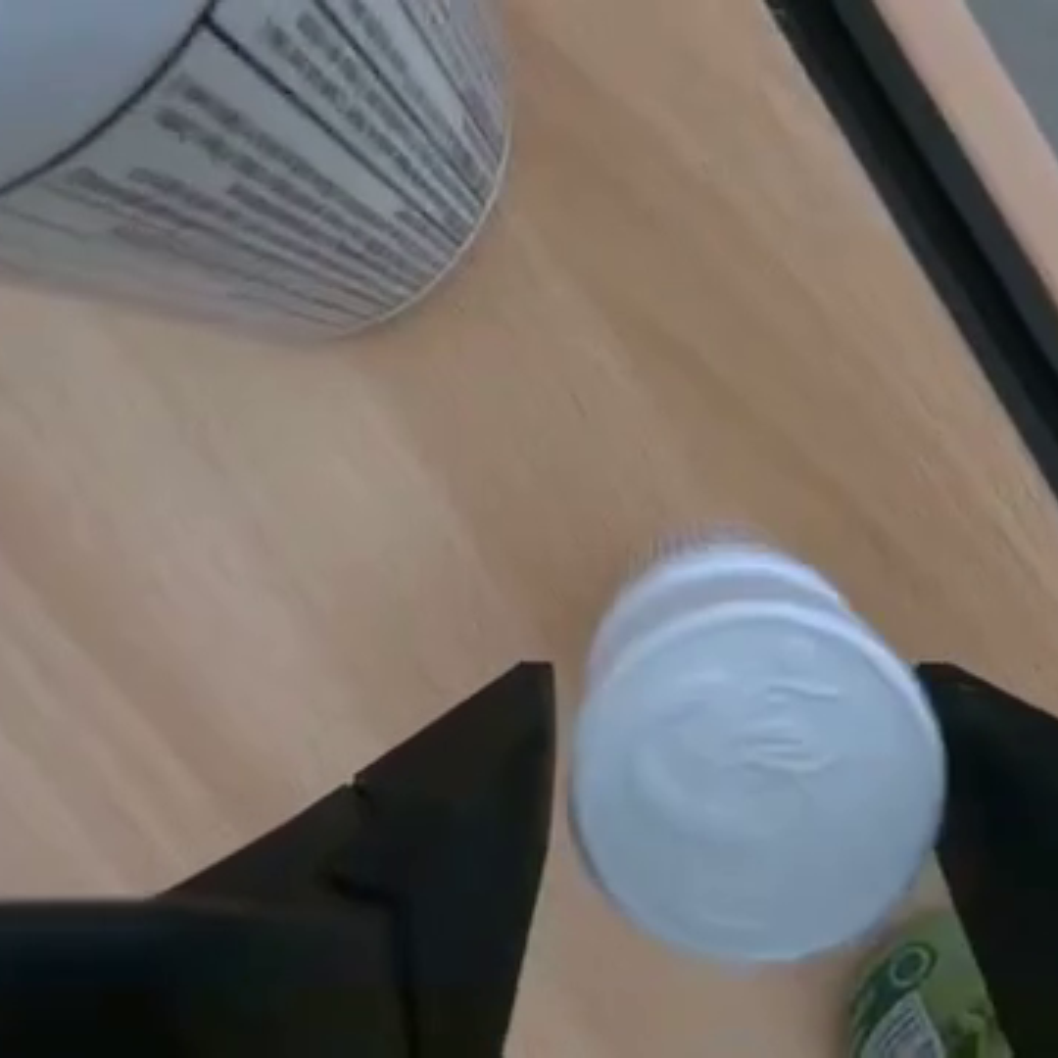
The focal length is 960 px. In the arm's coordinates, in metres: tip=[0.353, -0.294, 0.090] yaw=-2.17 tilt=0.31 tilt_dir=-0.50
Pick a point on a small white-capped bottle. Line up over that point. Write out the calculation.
Small white-capped bottle: at (750, 780)
Going straight down, the gripper lands at: (742, 700)
Offset right in the picture ≈ -0.001 m
Offset up in the picture ≈ -0.003 m
Picture right, in the arm's axes = (cos(yaw), sin(yaw)) = (cos(-2.17), sin(-2.17)) = (-0.564, -0.826)
Picture up, in the arm's axes = (-sin(yaw), cos(yaw)) = (0.826, -0.564)
Move = offset right × picture right + offset up × picture up = -0.001 × (-0.564, -0.826) + (-0.003) × (0.826, -0.564) = (-0.002, 0.003) m
Target = tip + move = (0.353, -0.294) + (-0.002, 0.003) = (0.351, -0.291) m
Distance to move = √((-0.002)² + 0.003²) = 0.004 m
Lined up before moving (within 0.02 m)? 0.004 < 0.02, so yes
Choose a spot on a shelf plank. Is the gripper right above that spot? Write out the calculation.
Shelf plank: at (163, 589)
Going straight down, the gripper lands at: (742, 700)
Offset right in the picture ≈ -0.091 m
Offset up in the picture ≈ 0.007 m
Picture right, in the arm's axes = (cos(yaw), sin(yaw)) = (cos(-2.17), sin(-2.17)) = (-0.564, -0.826)
Picture up, in the arm's axes = (-sin(yaw), cos(yaw)) = (0.826, -0.564)
Move = offset right × picture right + offset up × picture up = -0.091 × (-0.564, -0.826) + 0.007 × (0.826, -0.564) = (0.057, 0.071) m
Target = tip + move = (0.353, -0.294) + (0.057, 0.071) = (0.410, -0.223) m
Distance to move = √(0.057² + 0.071²) = 0.091 m
Lined up (within 0.02 m)? 0.091 ≥ 0.02, so no
